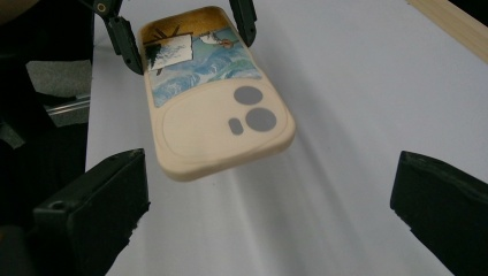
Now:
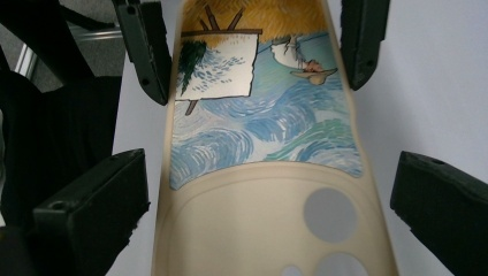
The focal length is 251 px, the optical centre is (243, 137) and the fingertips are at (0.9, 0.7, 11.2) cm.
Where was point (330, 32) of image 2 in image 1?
[231, 26]
